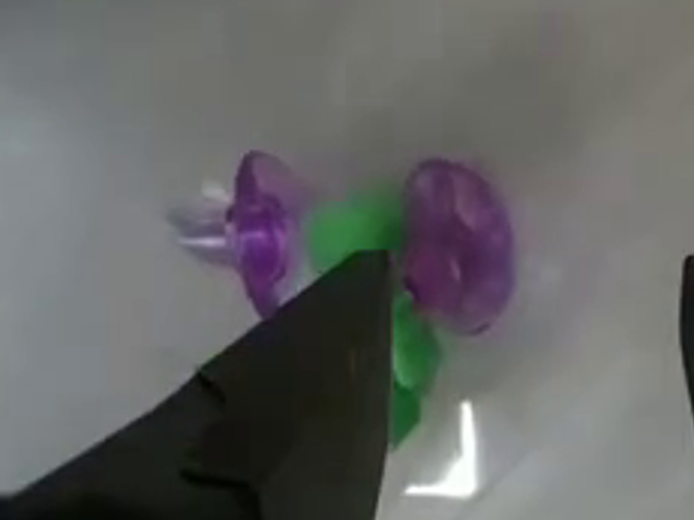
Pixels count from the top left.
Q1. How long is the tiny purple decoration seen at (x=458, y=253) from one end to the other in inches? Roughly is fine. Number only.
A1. 1

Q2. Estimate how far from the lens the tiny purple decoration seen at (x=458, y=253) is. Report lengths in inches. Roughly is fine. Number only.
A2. 5

